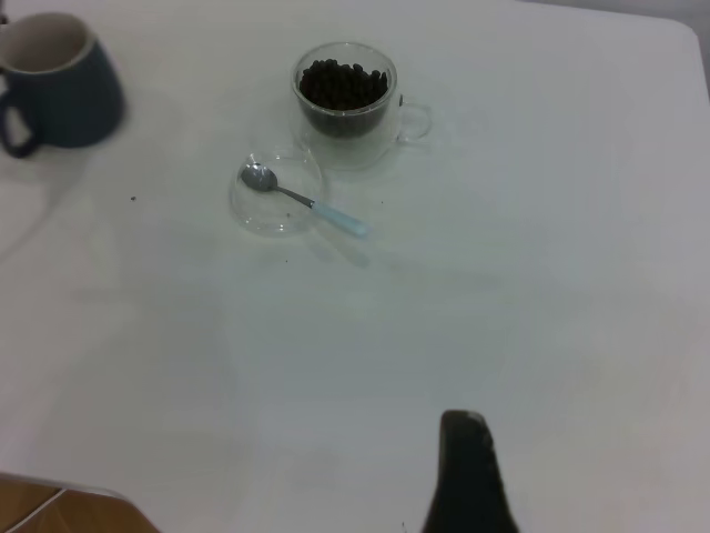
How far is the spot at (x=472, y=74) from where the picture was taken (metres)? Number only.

0.667

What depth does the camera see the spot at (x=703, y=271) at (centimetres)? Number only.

54.9

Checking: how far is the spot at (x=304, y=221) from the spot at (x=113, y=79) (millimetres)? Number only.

208

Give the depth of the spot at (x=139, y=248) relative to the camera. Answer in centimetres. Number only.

55.3

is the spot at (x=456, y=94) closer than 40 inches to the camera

yes

